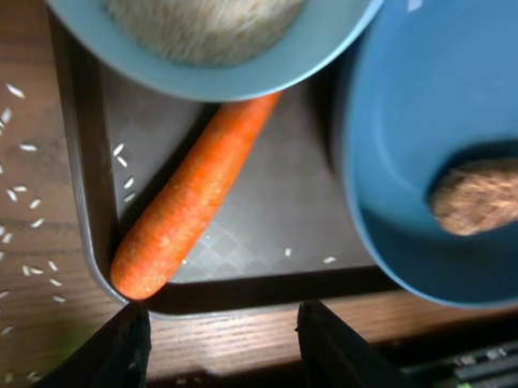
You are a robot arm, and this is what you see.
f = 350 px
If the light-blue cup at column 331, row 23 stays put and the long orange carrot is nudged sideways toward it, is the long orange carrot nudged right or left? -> Right
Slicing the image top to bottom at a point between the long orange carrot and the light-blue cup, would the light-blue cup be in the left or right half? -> Right
